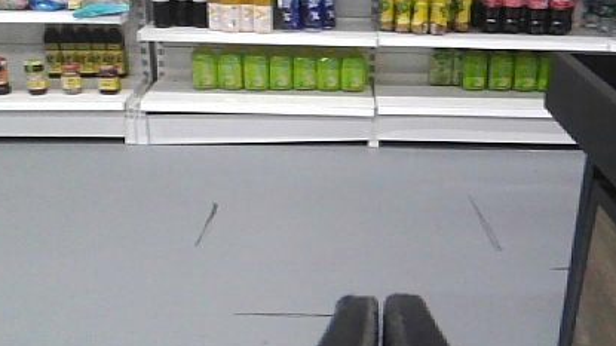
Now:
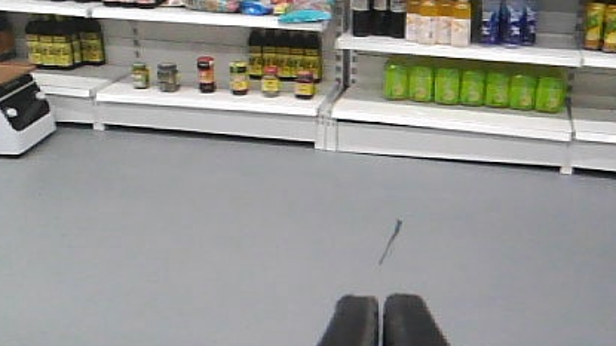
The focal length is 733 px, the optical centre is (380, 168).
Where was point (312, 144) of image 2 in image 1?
[122, 140]
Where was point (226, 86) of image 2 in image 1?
[22, 87]
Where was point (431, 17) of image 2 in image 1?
[232, 5]
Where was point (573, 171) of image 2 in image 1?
[379, 144]
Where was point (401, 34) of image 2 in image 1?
[204, 24]
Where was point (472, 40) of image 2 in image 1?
[275, 27]
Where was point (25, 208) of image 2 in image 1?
out of view
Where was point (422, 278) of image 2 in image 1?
[237, 253]
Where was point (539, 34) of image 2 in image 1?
[338, 19]
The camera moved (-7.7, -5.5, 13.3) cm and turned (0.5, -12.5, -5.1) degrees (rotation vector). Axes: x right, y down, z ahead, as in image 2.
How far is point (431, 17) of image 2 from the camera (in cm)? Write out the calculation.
Match in image 1: (232, 5)
Lens distortion: small
Corrected for the turn = (232, 5) rotated by (-0.5, 12.5, 5.1) degrees = (408, 9)
Parallax in x = 408 - 431 = -23 px
Pixels from centre = 408 - 380 = 28 px
Depth = (focal length × move right - pixels from centre × move ahead) / parallax = (733 × (-7.7) - 28 × 13.3) / (-23) = (-5644.1 - 372.4) / (-23) = -6016.5 / (-23) = 261.6 cm
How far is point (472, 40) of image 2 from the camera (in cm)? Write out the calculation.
Match in image 1: (275, 27)
Lens distortion: small
Corrected for the turn = (275, 27) rotated by (-0.5, 12.5, 5.1) degrees = (448, 33)
Parallax in x = 448 - 472 = -24 px
Pixels from centre = 448 - 380 = 68 px
Depth = (focal length × move right - pixels from centre × move ahead) / parallax = (733 × (-7.7) - 68 × 13.3) / (-24) = (-5644.1 - 904.4) / (-24) = -6548.5 / (-24) = 272.9 cm
